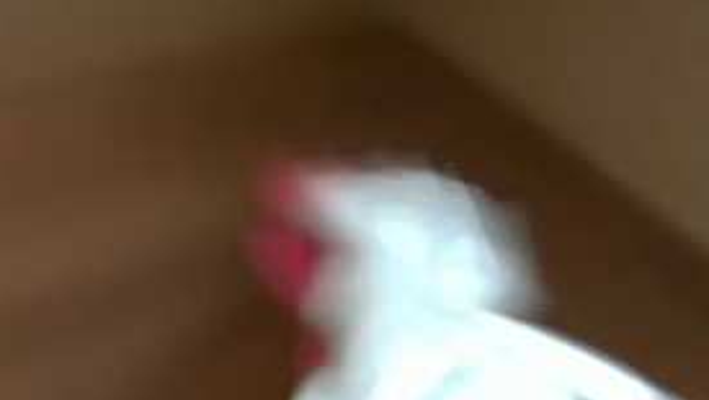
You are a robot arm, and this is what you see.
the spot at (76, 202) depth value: 61.6 cm
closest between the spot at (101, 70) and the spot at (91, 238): the spot at (91, 238)
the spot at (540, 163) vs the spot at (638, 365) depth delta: 19.0 cm
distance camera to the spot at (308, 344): 58.5 cm
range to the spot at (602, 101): 90.3 cm
